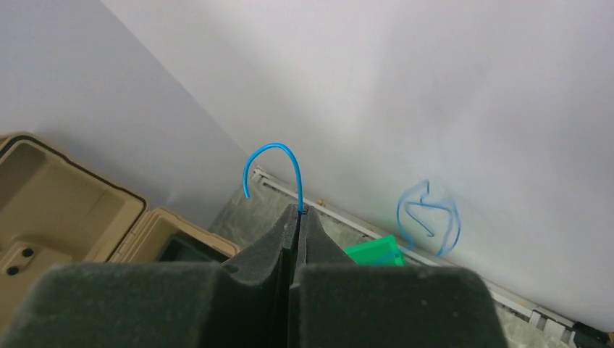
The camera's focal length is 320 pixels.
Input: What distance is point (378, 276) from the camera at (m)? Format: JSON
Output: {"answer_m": 0.032}
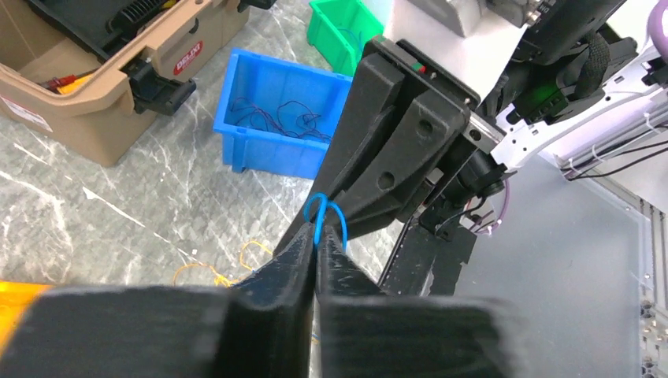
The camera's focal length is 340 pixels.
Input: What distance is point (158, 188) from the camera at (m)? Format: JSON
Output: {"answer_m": 0.497}
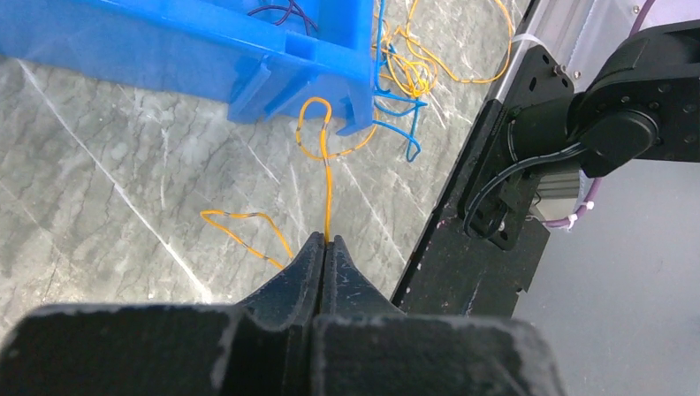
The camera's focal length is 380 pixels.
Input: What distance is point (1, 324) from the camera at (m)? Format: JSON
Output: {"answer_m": 0.183}
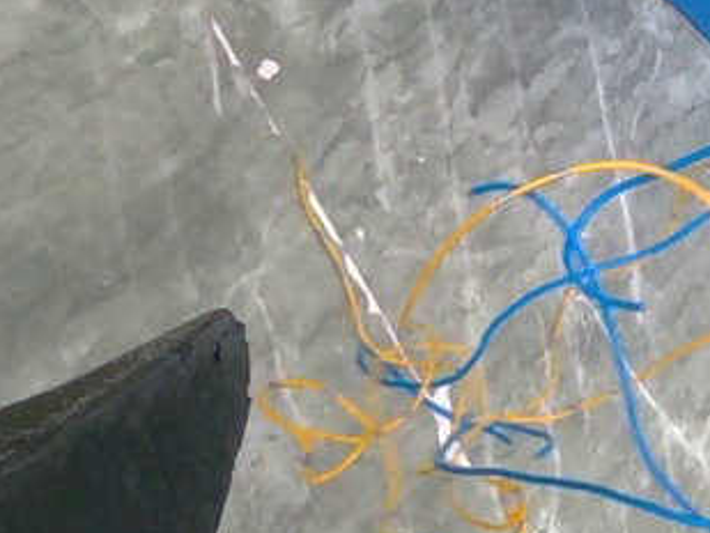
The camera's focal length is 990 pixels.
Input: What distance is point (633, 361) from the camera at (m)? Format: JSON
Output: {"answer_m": 0.385}
